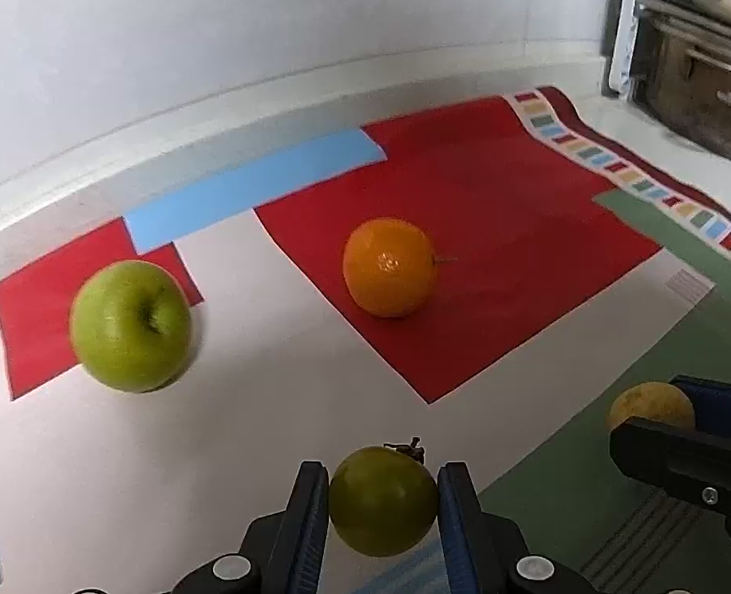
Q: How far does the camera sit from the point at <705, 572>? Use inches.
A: I'd estimate 4 inches.
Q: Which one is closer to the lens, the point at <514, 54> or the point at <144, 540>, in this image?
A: The closer one is the point at <144, 540>.
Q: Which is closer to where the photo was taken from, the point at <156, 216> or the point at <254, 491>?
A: Going with the point at <254, 491>.
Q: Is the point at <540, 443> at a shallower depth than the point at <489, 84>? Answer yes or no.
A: yes
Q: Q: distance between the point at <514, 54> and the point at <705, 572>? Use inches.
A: Estimated: 16 inches.
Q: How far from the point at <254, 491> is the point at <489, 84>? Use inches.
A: 14 inches
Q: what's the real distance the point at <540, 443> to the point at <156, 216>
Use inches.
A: Just about 9 inches.
